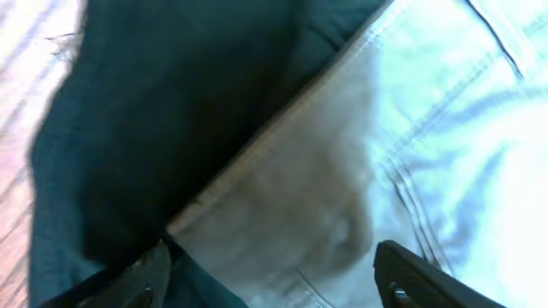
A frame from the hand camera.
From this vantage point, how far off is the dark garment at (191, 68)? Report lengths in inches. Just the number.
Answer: 3.7
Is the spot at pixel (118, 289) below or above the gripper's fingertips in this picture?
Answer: below
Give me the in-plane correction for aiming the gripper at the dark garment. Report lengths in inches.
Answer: left by 1.1 / up by 2.3
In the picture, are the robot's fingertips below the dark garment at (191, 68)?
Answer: yes
